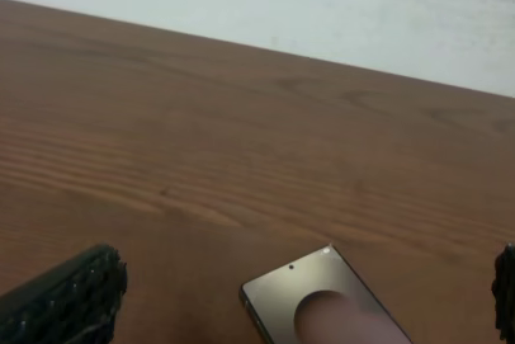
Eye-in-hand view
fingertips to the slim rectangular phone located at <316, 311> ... 7 inches
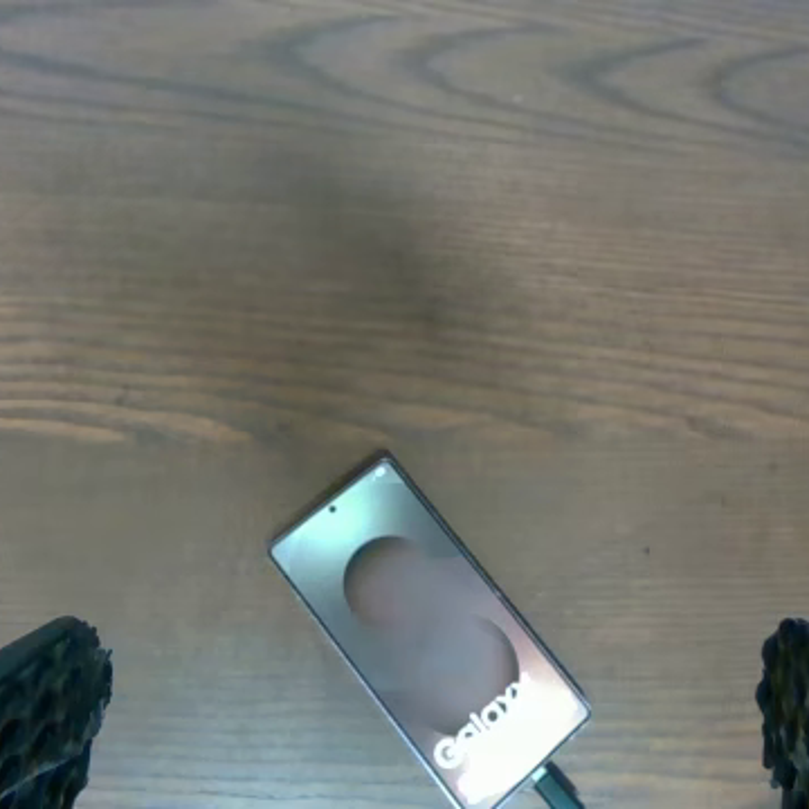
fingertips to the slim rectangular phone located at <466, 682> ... 11 inches
